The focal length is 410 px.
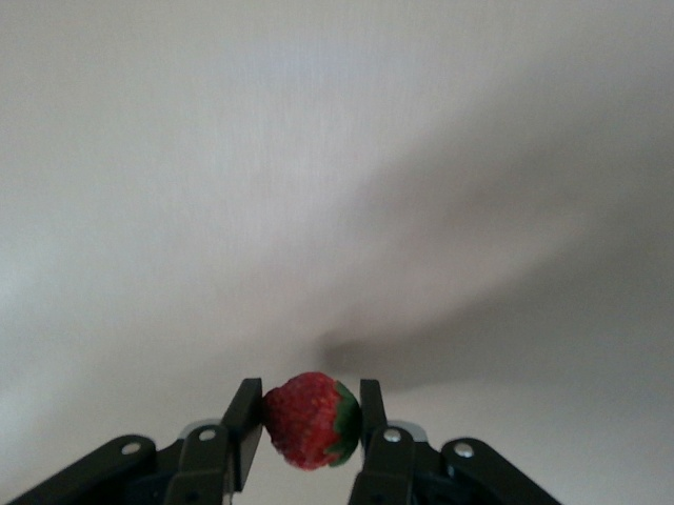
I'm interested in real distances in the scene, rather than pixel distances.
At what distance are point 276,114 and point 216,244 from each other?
66 millimetres

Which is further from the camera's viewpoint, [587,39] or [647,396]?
[647,396]

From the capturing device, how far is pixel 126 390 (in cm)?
22.4

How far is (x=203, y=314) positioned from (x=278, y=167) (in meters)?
0.083

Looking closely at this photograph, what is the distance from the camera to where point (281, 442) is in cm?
13.6

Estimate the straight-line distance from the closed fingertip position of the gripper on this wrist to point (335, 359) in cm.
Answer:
3.0

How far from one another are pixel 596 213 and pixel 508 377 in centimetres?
7.6

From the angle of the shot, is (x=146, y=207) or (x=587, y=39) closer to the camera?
(x=587, y=39)

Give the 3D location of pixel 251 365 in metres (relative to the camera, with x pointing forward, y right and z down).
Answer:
(0.202, -0.044, 0.055)

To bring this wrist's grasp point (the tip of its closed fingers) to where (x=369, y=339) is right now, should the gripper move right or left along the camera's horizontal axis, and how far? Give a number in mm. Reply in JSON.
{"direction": "right", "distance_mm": 24}

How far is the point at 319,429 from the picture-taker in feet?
0.428

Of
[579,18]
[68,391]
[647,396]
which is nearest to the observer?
[579,18]

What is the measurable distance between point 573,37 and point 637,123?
0.038 meters

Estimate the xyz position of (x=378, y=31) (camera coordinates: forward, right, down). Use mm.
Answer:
(155, 15, -85)

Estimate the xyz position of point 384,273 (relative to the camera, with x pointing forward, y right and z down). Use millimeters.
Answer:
(176, 19, 8)

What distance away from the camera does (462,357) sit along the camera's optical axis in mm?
177

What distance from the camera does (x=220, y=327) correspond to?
20.1 cm

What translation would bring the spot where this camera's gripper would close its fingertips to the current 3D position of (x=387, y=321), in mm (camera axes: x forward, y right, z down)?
(17, 32, -30)

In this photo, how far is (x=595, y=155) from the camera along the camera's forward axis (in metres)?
0.148

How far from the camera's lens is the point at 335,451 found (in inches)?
5.22

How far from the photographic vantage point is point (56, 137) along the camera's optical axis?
0.644ft

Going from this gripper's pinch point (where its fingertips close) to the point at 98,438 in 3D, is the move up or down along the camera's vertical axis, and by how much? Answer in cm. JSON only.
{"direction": "down", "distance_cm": 4.9}

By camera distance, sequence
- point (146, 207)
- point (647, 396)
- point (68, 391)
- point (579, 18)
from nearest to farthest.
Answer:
point (579, 18) → point (647, 396) → point (146, 207) → point (68, 391)

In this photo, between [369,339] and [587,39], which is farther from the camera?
[369,339]

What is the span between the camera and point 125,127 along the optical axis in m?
0.187

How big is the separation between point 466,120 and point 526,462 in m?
0.152

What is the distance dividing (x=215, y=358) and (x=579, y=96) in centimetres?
19.5
